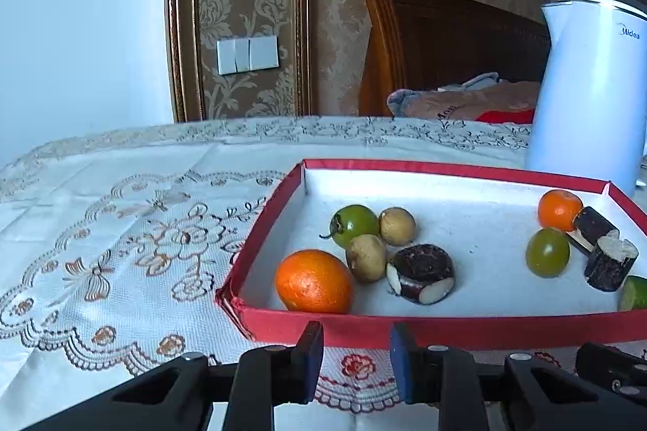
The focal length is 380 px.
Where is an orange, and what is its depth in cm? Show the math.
Position in the image: (314, 281)
Endpoints: (274, 280), (352, 282)
Size in the image = √((352 − 274)² + (282 − 280)²) = 78 px
True size ≈ 4.3 cm
Depth = focal length × true size ÷ size in the image = 380 × 4.3 ÷ 78 = 20.9 cm
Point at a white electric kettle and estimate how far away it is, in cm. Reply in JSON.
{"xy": [589, 125], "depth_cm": 34.3}
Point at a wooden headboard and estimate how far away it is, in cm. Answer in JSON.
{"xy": [429, 38], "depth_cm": 122.8}
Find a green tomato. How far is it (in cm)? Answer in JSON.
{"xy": [547, 251], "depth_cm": 24.0}
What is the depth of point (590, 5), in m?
0.285
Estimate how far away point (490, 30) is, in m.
1.509
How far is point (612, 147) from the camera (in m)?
0.341
